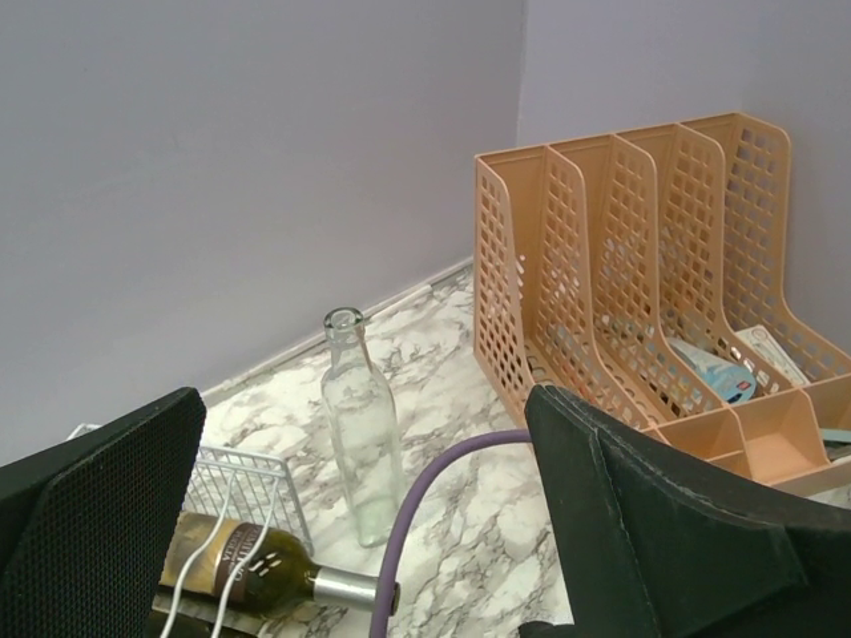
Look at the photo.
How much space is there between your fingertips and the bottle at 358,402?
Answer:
0.307 meters.
